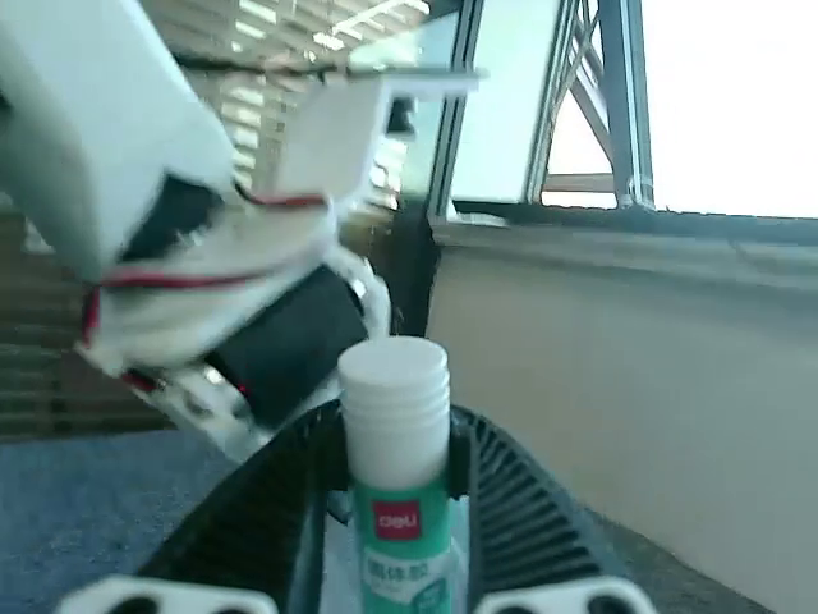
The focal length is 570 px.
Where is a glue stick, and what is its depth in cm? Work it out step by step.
Position in the image: (393, 376)
Endpoints: (353, 479), (445, 473)
Size in the image = √((445 − 353)² + (479 − 473)²) = 92 px
Physical size ≈ 1.8 cm
Distance = focal length × physical size / size in the image = 570 × 1.8 / 92 = 11.2 cm
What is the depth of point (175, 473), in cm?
51.8
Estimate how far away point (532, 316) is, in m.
0.634
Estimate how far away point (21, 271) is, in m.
0.541
